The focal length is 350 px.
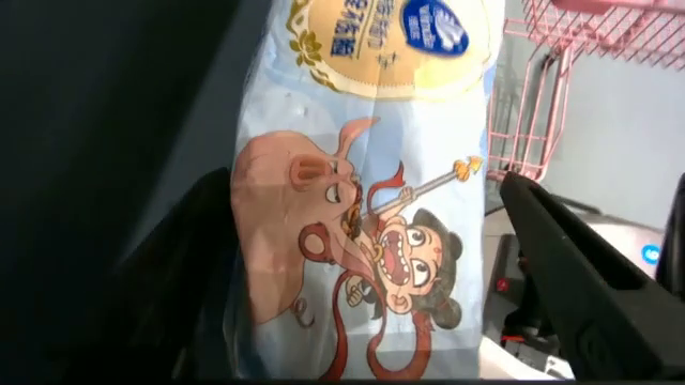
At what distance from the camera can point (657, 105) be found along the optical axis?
108.3cm

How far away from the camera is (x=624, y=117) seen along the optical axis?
1083 mm
